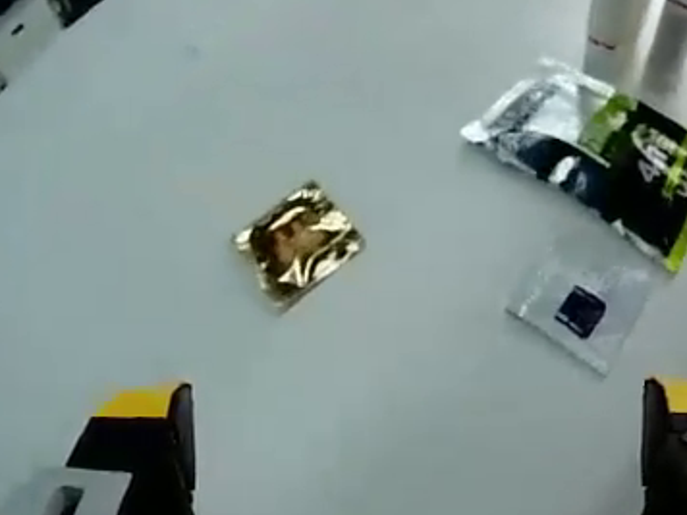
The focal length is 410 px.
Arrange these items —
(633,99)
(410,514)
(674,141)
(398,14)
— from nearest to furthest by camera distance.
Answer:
(410,514)
(674,141)
(633,99)
(398,14)

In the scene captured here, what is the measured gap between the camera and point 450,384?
0.184 meters

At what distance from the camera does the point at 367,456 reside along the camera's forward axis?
0.585ft

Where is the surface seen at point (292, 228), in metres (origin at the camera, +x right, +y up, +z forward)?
(-0.031, 0.017, 0.246)

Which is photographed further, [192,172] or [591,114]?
[192,172]

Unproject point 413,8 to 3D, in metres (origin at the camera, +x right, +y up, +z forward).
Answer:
(0.061, 0.238, 0.336)

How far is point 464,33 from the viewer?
0.986 ft

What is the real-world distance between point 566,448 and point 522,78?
9.91 inches

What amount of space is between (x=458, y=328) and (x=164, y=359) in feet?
0.561

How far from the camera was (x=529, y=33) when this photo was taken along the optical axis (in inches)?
11.23

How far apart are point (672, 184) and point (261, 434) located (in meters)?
0.281

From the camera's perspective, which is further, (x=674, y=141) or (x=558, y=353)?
(x=674, y=141)

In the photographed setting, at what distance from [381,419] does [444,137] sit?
17.6cm

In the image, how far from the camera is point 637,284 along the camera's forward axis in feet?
0.581

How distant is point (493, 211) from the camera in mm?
219

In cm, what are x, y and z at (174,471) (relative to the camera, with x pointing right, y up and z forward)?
(-3.8, -4.7, 7.5)

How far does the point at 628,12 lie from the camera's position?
0.191m

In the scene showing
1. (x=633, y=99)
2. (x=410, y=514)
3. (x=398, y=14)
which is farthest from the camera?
(x=398, y=14)

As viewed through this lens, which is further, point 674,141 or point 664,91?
point 664,91

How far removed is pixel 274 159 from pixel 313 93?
0.069 m

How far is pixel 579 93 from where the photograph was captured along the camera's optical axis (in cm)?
23.9

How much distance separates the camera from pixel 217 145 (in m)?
0.301

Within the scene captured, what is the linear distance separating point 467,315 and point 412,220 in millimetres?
64
